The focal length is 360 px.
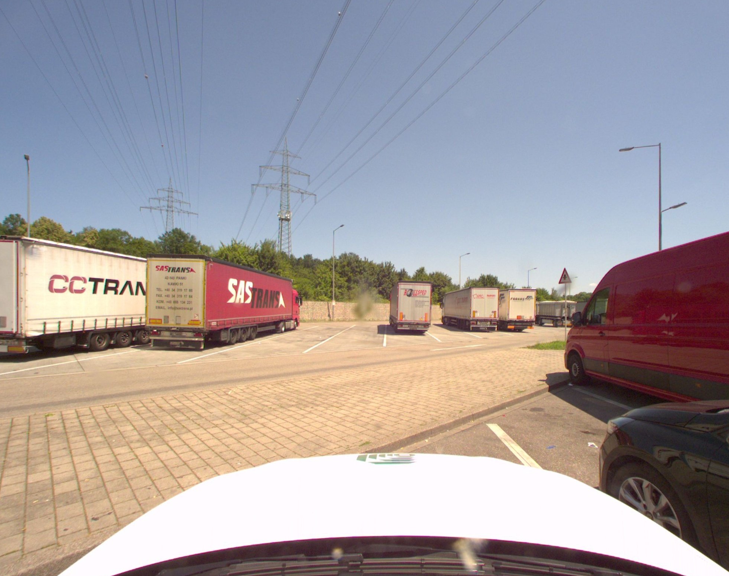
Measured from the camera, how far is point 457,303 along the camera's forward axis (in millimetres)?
37395

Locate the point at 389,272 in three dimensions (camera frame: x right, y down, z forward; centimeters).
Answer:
(438, -250, 6169)

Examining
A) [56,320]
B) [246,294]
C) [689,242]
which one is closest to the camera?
[689,242]

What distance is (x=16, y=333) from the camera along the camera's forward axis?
1203 cm

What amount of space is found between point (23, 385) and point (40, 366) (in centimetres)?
381

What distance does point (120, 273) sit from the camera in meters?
16.2

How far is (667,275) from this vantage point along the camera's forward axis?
5.11 meters

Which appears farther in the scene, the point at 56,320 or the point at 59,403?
the point at 56,320

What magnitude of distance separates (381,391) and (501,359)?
6.21 m

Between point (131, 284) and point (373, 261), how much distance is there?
46.5 m

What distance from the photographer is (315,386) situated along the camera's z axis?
7.11 meters

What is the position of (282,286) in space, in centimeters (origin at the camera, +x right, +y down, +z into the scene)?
(-581, -7, 2614)

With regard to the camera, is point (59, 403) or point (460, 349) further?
point (460, 349)

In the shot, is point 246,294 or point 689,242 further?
point 246,294

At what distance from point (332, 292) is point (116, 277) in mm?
37353

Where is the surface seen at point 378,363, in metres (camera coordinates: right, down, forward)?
(0.46, 2.38, 11.21)

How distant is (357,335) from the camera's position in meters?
25.4

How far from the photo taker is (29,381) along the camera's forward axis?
29.9 ft

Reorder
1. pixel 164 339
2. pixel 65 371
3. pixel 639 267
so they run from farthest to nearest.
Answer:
pixel 164 339 > pixel 65 371 > pixel 639 267

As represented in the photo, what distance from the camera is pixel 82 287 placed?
14232 millimetres

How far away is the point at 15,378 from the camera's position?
969 centimetres

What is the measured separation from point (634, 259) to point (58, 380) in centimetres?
1293

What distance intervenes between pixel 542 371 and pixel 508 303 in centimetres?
2460
